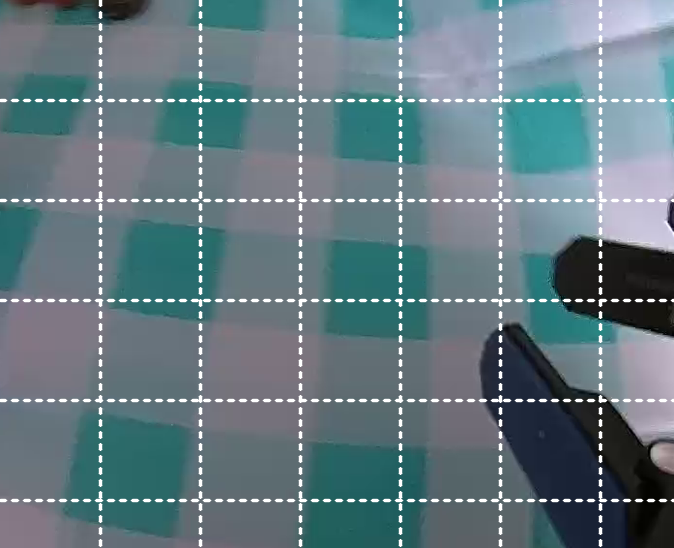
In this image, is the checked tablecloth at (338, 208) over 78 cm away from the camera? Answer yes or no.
no
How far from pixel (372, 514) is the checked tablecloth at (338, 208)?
17.0 cm
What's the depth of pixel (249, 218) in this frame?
33.4 cm
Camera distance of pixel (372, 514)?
27.0 cm
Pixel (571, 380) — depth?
30.7 cm
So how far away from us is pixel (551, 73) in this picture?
35.4 cm
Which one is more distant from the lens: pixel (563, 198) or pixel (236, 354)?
pixel (563, 198)
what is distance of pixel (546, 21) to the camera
34.5 cm
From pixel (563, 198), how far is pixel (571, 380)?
11.6 cm
